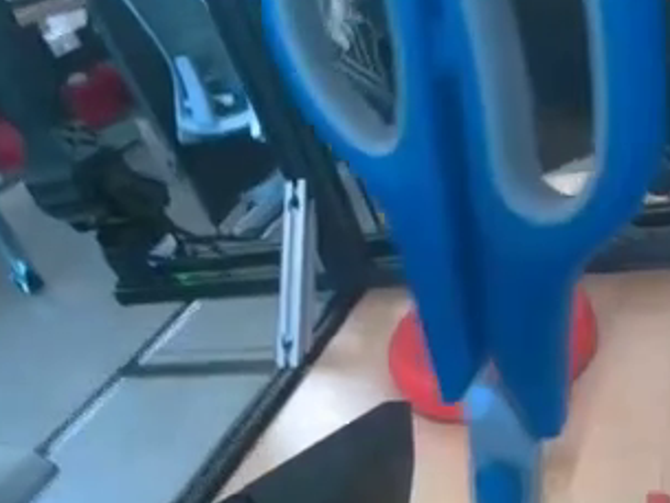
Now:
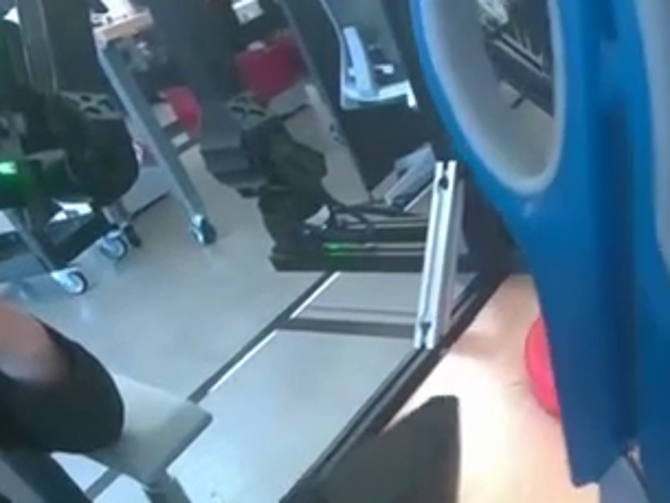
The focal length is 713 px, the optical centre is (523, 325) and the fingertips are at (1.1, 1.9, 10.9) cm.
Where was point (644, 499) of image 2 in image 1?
[502, 403]
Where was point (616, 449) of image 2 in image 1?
[474, 364]
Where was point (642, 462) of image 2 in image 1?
[497, 370]
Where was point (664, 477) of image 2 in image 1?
[516, 378]
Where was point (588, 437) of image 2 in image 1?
[451, 359]
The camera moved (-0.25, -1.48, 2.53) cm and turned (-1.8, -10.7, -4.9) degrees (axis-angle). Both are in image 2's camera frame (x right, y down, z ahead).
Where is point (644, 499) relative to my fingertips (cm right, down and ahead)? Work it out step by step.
In image 1: (502, 403)
Lens distortion: small
Corrected for the turn = (502, 403) rotated by (1.8, 10.7, 4.9) degrees = (630, 385)
Shift in y = 385 - 499 = -114 px
Pixels from centre = 385 - 325 = 60 px
Depth = (focal length * move down - pixels from centre * move ahead) / shift = (713 * (-1.48) - 60 * 2.53) / (-114) = (-1055.24 - 151.8) / (-114) = -1207.04 / (-114) = 10.6 cm
Right of the camera = (x - centre x) * depth / focal length = (644 - 523) * 10.6 / 713 = 1.8 cm
Down from the camera = (y - centre y) * depth / focal length = (499 - 325) * 10.6 / 713 = 2.6 cm
From the fingertips = (right, down, depth) - fingertips = (1.8, 2.6, 10.6) - (1.1, 1.9, 10.9) = (0.7, 0.7, -0.3) cm
If I closed now, would that point be between the fingertips? yes
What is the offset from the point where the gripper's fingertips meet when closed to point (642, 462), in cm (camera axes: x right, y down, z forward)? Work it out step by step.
In image 1: (497, 370)
Lens distortion: small
Corrected for the turn = (497, 370) rotated by (1.8, 10.7, 4.9) degrees = (628, 351)
Shift in y = 351 - 462 = -111 px
Pixels from centre = 351 - 325 = 26 px
Depth = (focal length * move down - pixels from centre * move ahead) / shift = (713 * (-1.48) - 26 * 2.53) / (-111) = (-1055.24 - 65.78) / (-111) = -1121.02 / (-111) = 10.1 cm
Right of the camera = (x - centre x) * depth / focal length = (642 - 523) * 10.1 / 713 = 1.7 cm
Down from the camera = (y - centre y) * depth / focal length = (462 - 325) * 10.1 / 713 = 1.9 cm
From the fingertips = (right, down, depth) - fingertips = (1.7, 1.9, 10.1) - (1.1, 1.9, 10.9) = (0.6, 0.0, -0.8) cm
If I closed now, would that point be between the fingertips? yes
